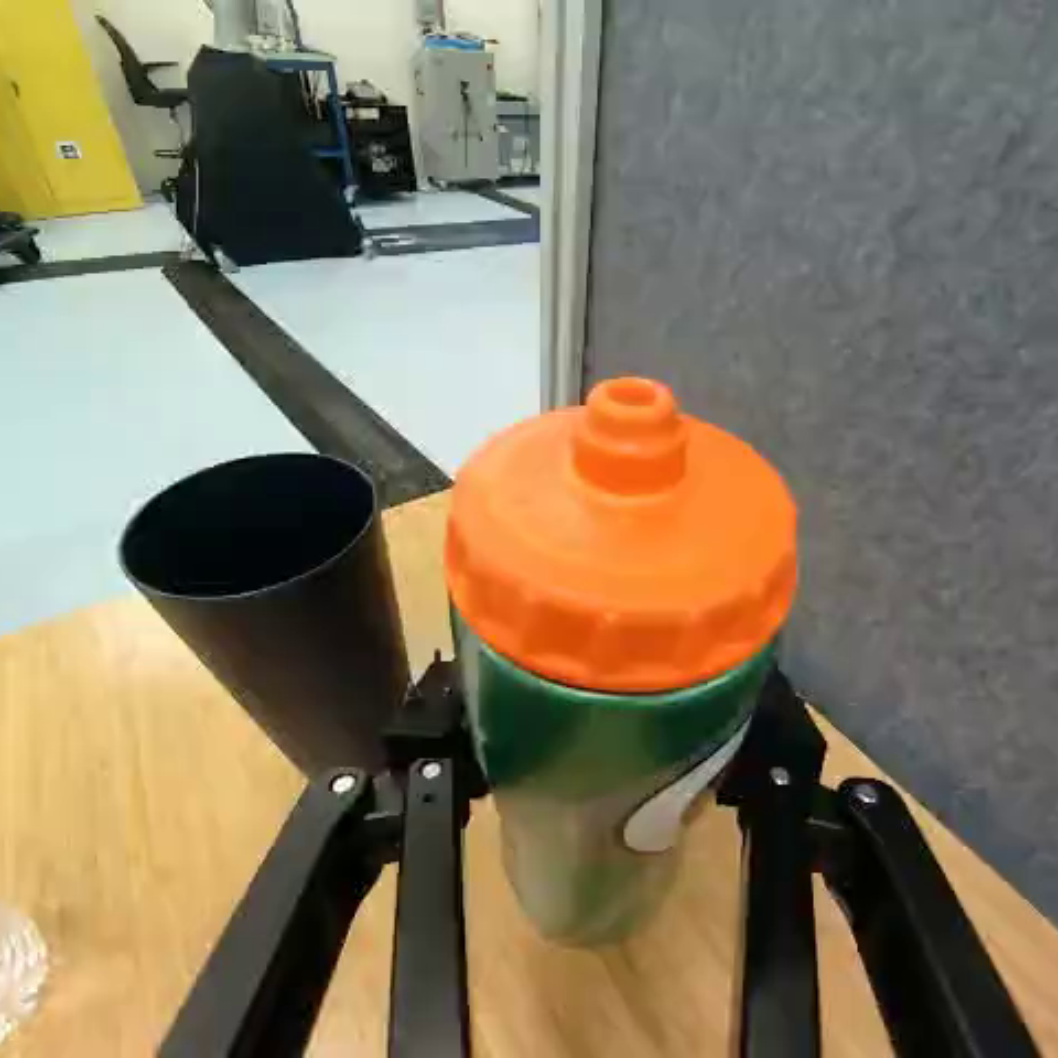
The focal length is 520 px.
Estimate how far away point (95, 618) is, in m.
0.365
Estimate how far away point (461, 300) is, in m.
2.946
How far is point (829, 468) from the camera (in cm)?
31.1
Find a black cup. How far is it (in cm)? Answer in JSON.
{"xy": [287, 627], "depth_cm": 19.5}
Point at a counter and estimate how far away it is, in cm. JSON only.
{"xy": [122, 796], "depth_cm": 28.1}
